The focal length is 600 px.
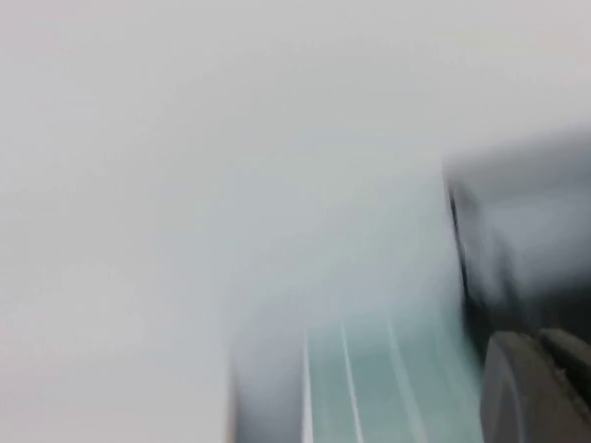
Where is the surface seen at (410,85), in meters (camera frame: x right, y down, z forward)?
(0.110, -0.131, 0.581)

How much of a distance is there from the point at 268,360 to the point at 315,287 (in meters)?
0.105

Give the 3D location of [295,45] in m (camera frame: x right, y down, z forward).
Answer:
(0.000, -0.164, 0.561)

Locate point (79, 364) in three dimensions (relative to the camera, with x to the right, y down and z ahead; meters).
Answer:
(-0.241, 0.160, 0.682)

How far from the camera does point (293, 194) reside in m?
0.616

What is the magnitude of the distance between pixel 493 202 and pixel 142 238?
36.5cm

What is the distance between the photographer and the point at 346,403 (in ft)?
1.772

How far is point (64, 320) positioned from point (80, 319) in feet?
0.054

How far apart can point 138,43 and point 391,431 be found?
0.406 metres

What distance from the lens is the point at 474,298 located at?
0.602 meters

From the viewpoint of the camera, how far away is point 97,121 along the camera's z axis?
1.911ft

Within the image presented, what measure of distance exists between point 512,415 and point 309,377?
1.668 feet

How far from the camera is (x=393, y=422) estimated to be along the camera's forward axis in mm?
505

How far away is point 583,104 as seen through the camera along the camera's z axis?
592 mm

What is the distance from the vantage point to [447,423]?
1.610 feet

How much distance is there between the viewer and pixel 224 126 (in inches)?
23.25

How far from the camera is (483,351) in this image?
55.0cm

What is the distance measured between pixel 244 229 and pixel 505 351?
0.530 m
